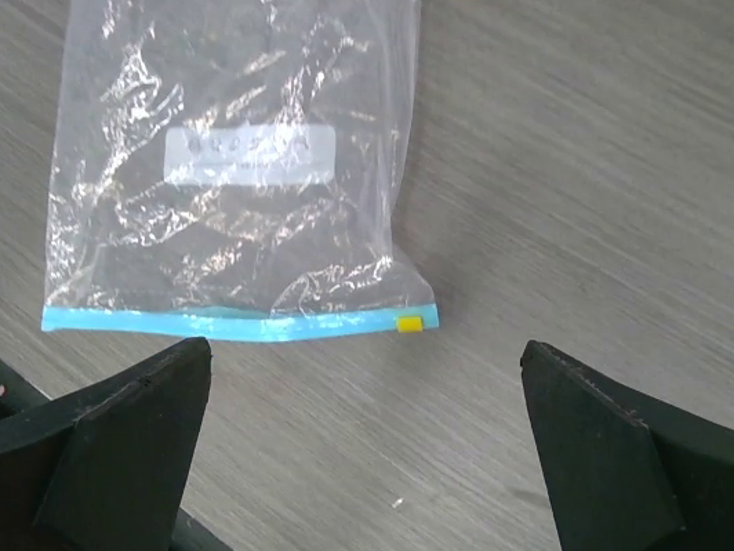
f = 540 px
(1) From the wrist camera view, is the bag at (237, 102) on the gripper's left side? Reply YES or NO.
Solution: YES.
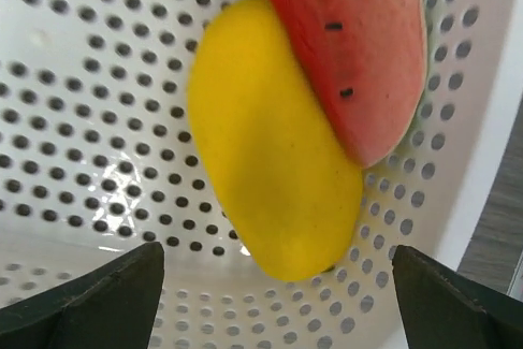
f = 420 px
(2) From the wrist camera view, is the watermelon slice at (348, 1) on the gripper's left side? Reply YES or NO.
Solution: NO.
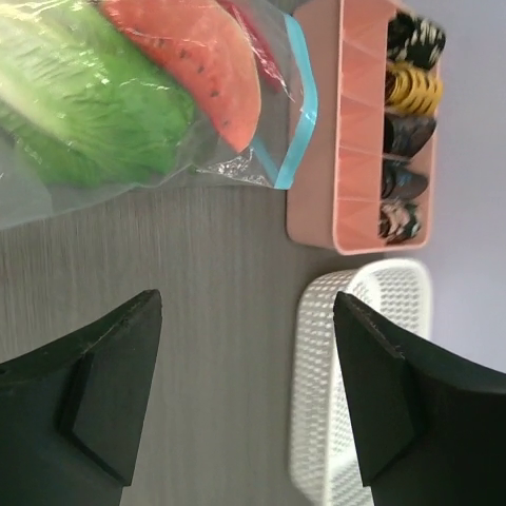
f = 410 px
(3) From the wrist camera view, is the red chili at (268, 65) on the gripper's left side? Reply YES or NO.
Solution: NO.
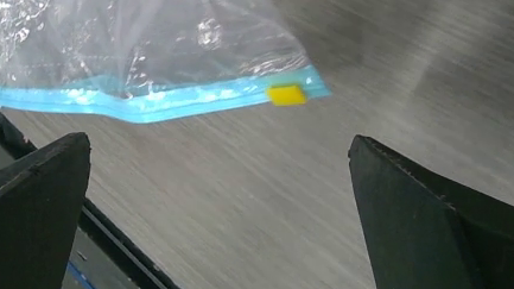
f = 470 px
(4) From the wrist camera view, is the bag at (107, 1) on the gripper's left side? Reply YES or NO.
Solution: YES.
